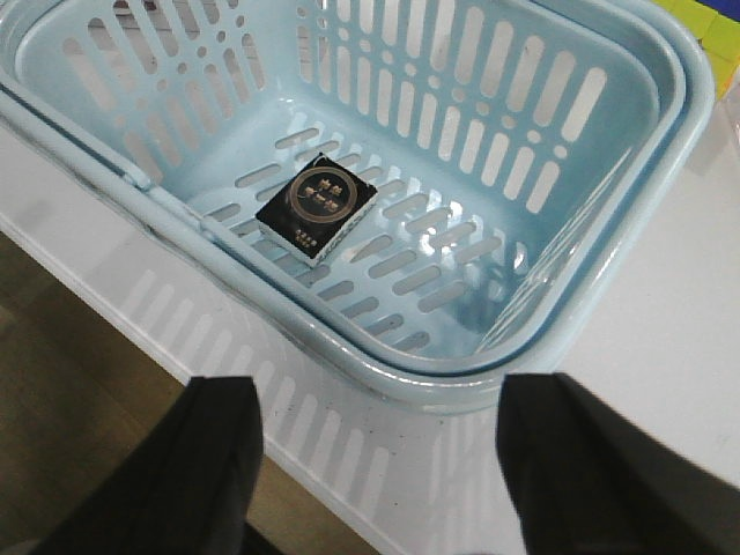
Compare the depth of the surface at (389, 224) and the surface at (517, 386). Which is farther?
the surface at (389, 224)
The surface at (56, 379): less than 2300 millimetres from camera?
yep
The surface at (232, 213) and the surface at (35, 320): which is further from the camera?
the surface at (35, 320)
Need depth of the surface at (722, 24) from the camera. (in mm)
~412 millimetres
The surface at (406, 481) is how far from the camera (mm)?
~356 millimetres
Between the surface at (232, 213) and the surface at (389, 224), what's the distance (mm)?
~119 millimetres
